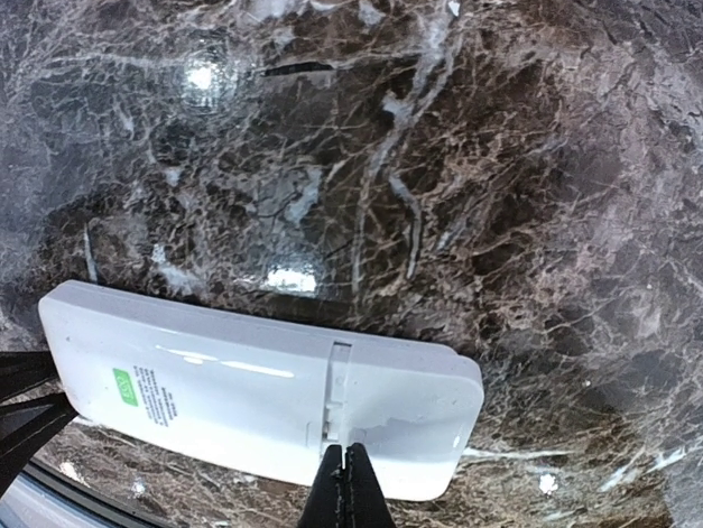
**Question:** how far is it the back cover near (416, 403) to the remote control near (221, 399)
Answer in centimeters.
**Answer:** about 5.3 centimeters

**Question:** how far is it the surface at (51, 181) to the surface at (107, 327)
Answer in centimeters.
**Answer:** about 5.6 centimeters

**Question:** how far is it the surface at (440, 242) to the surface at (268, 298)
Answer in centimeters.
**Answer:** about 4.9 centimeters

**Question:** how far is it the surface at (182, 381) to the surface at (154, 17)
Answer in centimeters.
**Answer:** about 10.1 centimeters

